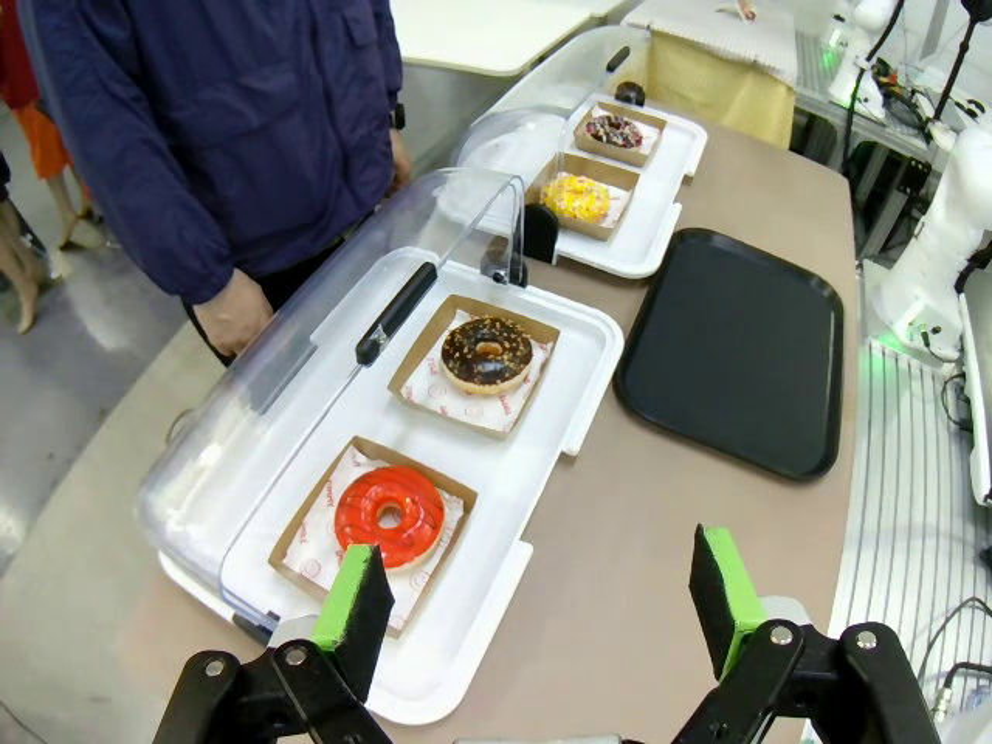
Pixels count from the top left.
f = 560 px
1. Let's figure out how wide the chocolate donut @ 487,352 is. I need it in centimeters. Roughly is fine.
9 cm wide.
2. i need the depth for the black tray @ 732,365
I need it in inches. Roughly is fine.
Looks like 24 in.
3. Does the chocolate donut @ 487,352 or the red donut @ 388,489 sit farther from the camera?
It would be the chocolate donut.
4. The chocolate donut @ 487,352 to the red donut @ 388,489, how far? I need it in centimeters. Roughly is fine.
Around 18 cm, point to point.
